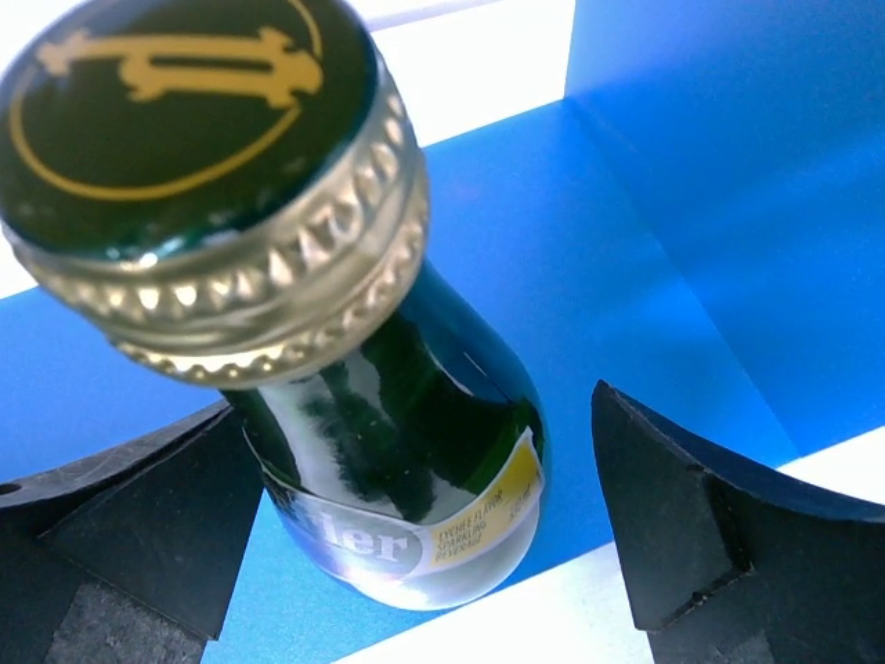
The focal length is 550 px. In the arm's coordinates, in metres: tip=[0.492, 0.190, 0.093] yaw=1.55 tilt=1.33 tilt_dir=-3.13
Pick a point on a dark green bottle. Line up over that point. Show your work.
Dark green bottle: at (213, 183)
Going straight down, the gripper lands at: (434, 396)
Offset right in the image ≈ -0.009 m
Offset up in the image ≈ -0.010 m, ignoring height (the point only appears above the landing spot because of the viewpoint)
Image right, in the arm's axes = (cos(yaw), sin(yaw)) = (cos(1.55), sin(1.55)) = (0.021, 1.000)
Image up, in the arm's axes = (-sin(yaw), cos(yaw)) = (-1.000, 0.021)
Move = offset right × image right + offset up × image up = -0.009 × (0.021, 1.000) + (-0.010) × (-1.000, 0.021) = (0.010, -0.009) m
Target = tip + move = (0.492, 0.190) + (0.010, -0.009) = (0.502, 0.181) m
Distance to move = √(0.010² + (-0.009)²) = 0.013 m
Lined up to begin with (within 0.02 m)? 0.013 < 0.02, so yes
